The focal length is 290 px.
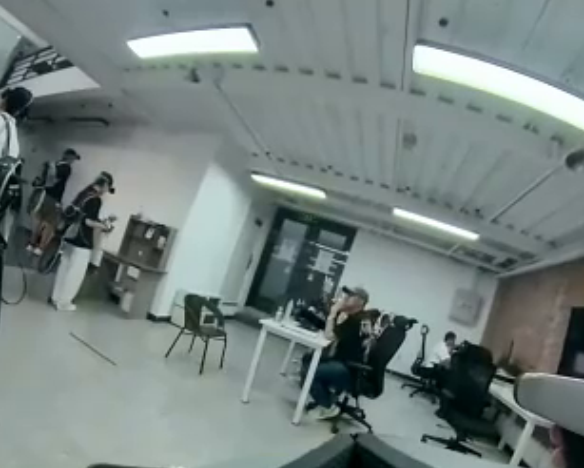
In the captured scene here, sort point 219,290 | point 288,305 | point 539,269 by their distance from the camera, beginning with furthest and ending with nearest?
1. point 219,290
2. point 539,269
3. point 288,305

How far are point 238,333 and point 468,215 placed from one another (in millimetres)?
4030

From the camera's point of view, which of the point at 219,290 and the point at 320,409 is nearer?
the point at 320,409

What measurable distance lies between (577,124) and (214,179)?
4201 millimetres

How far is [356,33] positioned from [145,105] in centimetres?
337.4

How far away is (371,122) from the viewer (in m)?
2.848

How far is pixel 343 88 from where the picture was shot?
2.419 m

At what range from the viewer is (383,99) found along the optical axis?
7.543 ft

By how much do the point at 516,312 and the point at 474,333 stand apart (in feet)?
2.558

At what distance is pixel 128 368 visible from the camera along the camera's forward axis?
7.275ft

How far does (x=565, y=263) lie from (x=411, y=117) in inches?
110.66

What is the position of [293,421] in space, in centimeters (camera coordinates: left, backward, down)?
(3.5, -206.8, 153.2)

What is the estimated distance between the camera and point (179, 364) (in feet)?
8.796

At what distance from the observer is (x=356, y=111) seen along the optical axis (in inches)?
109.31

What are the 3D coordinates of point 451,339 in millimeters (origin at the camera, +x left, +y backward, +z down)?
(-2458, -3785, 1589)

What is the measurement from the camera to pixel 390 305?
172.64 inches

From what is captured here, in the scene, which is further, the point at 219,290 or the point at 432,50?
the point at 219,290

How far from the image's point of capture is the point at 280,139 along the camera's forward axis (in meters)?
4.014

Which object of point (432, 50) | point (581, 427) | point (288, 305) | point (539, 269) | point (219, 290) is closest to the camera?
point (581, 427)

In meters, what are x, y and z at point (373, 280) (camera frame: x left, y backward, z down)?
(-1.335, -4.550, 0.748)

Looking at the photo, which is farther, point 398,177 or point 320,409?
point 398,177

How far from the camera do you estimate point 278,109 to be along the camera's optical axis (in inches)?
129.15

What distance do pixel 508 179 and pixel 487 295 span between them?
7.765ft
